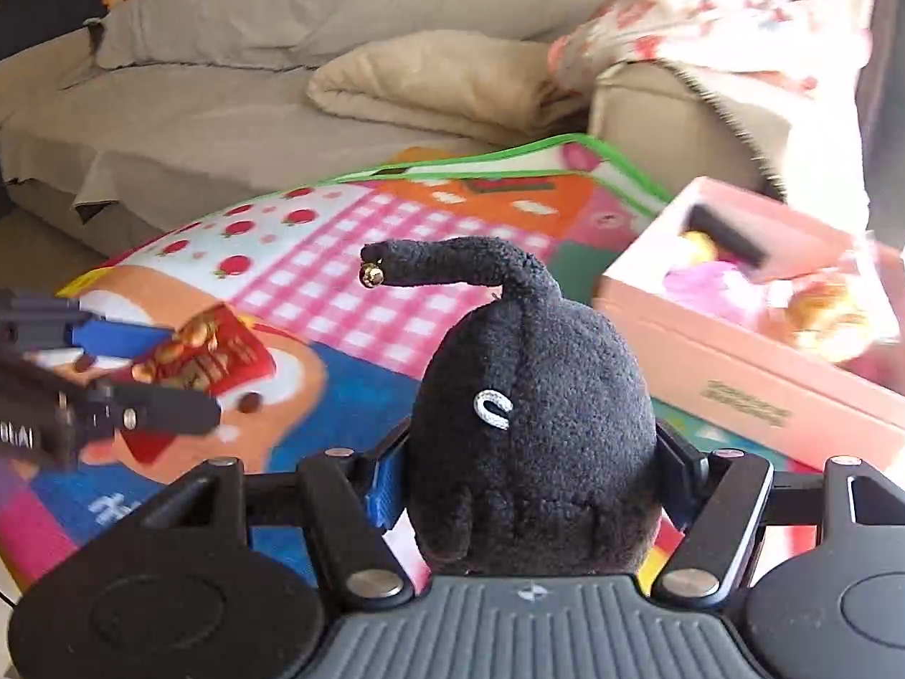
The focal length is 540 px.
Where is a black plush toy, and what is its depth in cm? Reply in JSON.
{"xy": [532, 434], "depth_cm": 9.9}
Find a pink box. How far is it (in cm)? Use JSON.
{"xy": [761, 376], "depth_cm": 26.4}
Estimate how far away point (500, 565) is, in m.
0.094
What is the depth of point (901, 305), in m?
0.324
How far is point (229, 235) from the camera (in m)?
0.412
